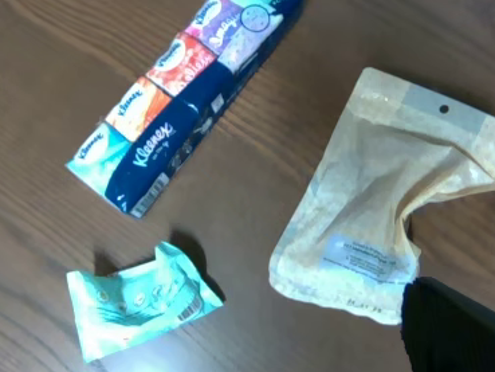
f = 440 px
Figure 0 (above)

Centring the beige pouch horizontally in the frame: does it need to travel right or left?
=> left
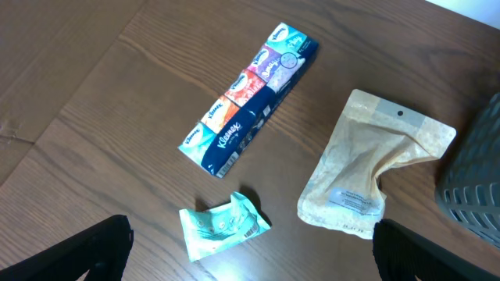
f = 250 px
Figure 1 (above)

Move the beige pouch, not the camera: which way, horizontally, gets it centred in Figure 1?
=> left
